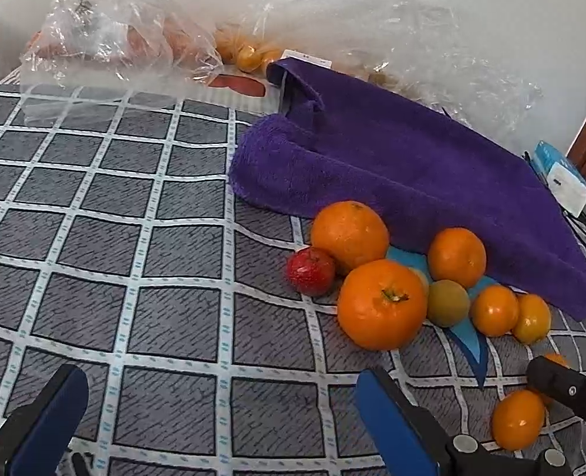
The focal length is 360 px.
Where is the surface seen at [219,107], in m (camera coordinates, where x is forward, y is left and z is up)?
(0.279, 0.057, 0.108)

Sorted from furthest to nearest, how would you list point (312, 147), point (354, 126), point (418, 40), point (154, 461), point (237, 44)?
point (418, 40), point (237, 44), point (354, 126), point (312, 147), point (154, 461)

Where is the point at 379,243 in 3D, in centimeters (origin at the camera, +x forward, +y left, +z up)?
(17.5, -4.3, -0.2)

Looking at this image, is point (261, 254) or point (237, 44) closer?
point (261, 254)

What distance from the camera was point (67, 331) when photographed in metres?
0.122

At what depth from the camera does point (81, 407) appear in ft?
0.285

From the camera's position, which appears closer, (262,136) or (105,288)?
(105,288)

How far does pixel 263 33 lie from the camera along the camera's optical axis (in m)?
0.381

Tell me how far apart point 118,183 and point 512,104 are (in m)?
0.529

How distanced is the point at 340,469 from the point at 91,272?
136 mm

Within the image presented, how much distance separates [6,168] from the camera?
0.557 ft

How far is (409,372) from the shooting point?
0.540 feet

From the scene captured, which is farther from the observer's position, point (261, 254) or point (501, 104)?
point (501, 104)

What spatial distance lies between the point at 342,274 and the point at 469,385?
3.79 inches

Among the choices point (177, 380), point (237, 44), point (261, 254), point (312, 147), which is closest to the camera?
point (177, 380)

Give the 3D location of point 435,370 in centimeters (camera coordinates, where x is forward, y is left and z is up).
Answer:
(16.9, -7.6, -6.5)

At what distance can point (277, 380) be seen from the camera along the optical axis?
0.137 metres

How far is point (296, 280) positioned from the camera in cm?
17.1

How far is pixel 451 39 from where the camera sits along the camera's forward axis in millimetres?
432

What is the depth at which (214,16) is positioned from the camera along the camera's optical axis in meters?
0.414

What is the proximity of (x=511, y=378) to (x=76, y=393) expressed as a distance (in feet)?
0.750

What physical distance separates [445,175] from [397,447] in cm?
30.3

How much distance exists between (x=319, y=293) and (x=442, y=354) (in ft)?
0.255
